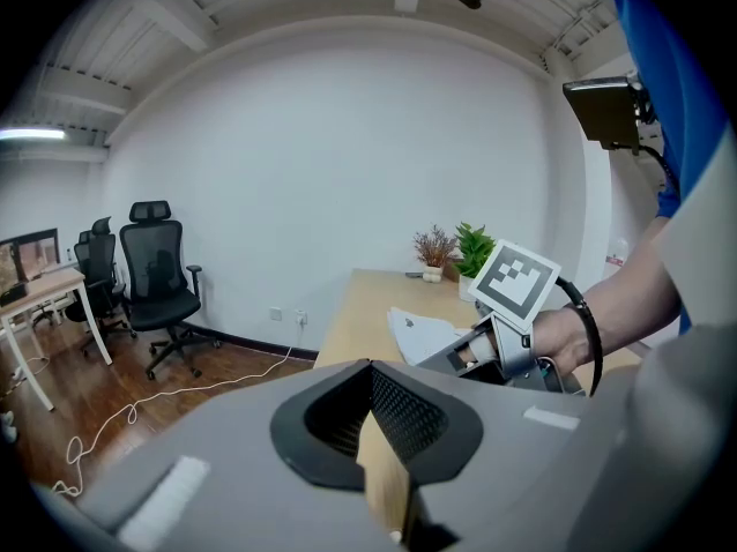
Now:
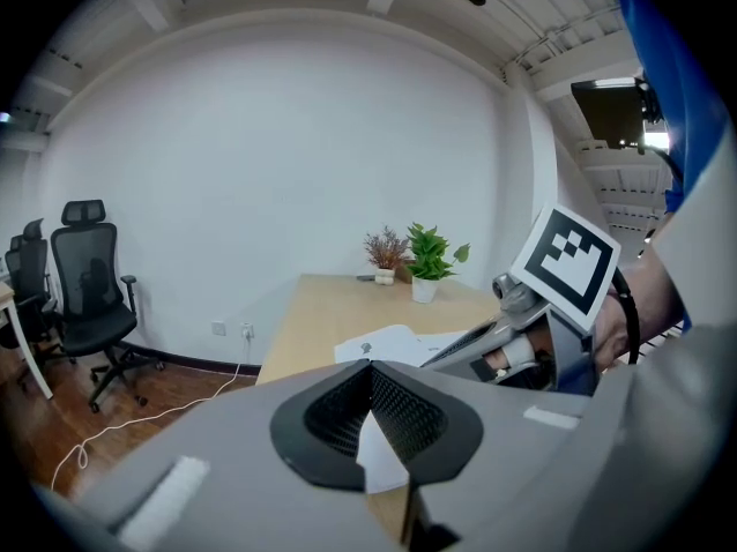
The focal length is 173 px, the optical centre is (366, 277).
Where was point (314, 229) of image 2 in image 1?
[366, 228]
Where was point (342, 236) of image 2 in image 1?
[392, 234]
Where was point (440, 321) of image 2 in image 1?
hidden
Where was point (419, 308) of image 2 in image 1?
[465, 306]
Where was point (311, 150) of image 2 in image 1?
[361, 154]
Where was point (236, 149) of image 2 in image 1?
[291, 156]
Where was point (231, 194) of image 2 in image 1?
[290, 197]
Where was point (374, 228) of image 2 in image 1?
[423, 227]
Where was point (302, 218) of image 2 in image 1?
[354, 218]
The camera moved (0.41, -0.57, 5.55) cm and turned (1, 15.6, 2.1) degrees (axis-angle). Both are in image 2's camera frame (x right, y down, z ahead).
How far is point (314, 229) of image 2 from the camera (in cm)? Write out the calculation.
Same point in image 1: (366, 228)
Lens distortion: small
Without the rotation = (366, 228) rotated by (-1, -15.6, -2.1) degrees = (316, 230)
Disparity in x = 316 - 314 = 2 px, too small to triangulate
Depth ~ 90.5 cm
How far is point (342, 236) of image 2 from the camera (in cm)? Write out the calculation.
Same point in image 1: (392, 234)
Lens distortion: small
Without the rotation = (392, 234) rotated by (-1, -15.6, -2.1) degrees = (343, 237)
Disparity in x = 343 - 342 = 1 px, too small to triangulate
Depth ~ 95.0 cm
